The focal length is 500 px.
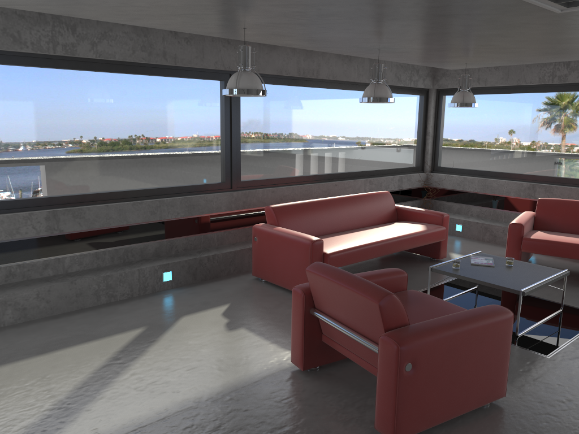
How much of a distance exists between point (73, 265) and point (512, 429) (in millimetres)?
4255

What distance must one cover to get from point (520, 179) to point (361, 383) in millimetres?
5677

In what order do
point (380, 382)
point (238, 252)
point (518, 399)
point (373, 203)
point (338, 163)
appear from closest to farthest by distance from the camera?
1. point (380, 382)
2. point (518, 399)
3. point (238, 252)
4. point (373, 203)
5. point (338, 163)

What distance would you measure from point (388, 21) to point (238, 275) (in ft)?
11.3

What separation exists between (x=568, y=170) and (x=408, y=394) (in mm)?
6053

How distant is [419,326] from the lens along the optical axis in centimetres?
299

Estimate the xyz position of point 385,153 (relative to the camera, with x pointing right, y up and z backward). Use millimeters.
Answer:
(1625, 1069, -8499)

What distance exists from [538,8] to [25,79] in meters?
4.43

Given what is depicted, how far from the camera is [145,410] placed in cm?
327

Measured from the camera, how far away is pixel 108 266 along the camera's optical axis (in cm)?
540

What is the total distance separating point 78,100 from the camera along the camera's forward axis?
512 centimetres

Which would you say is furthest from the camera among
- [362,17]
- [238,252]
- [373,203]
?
[373,203]

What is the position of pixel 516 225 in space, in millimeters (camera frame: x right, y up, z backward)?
(2806, -108, -6198)

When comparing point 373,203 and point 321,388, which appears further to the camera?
point 373,203

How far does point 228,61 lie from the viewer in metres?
6.04

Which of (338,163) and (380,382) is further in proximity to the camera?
(338,163)

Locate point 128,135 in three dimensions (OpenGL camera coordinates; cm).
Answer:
(-178, 90, -551)

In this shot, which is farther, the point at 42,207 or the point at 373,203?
the point at 373,203

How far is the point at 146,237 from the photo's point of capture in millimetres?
5683

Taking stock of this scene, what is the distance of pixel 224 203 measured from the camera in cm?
631

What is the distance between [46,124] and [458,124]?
6618 mm

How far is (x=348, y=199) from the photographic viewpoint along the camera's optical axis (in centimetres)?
669

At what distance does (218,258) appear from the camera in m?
5.99
